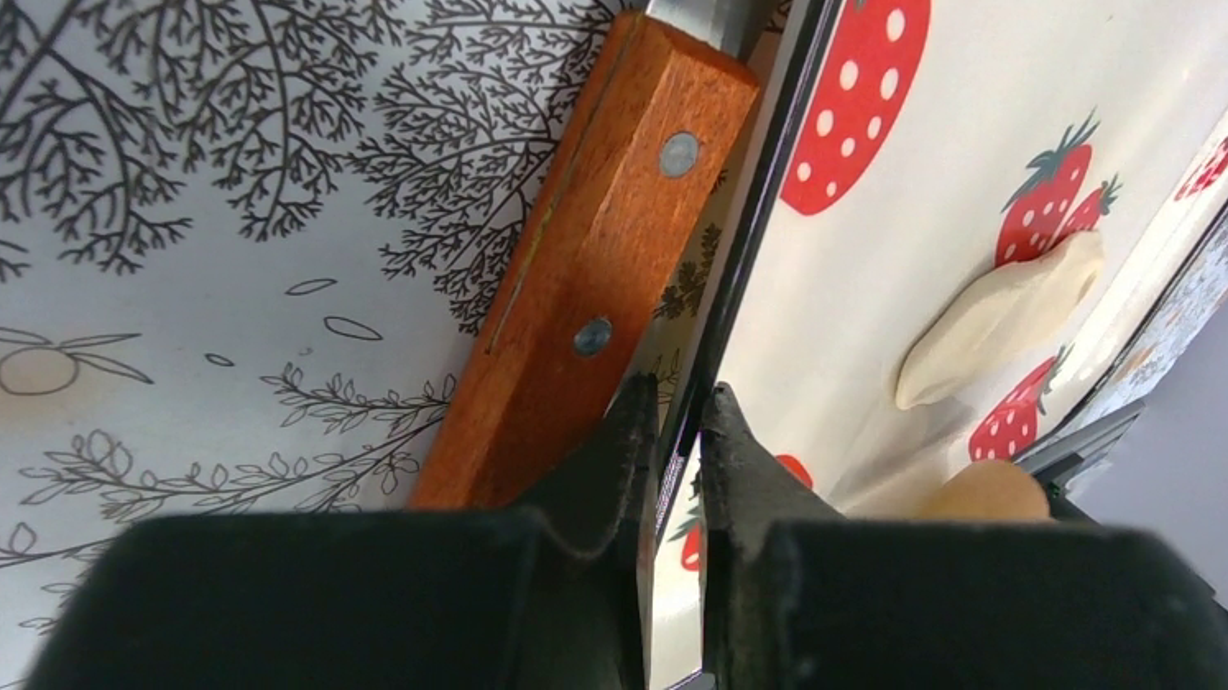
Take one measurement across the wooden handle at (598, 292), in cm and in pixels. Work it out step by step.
Real size ≈ 2.4 cm
Edges: (513, 253), (650, 316)
Size in pixels = √((650 - 513)² + (316 - 253)²) = 151 px
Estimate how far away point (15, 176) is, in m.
0.067
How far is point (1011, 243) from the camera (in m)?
0.230
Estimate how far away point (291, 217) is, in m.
0.085
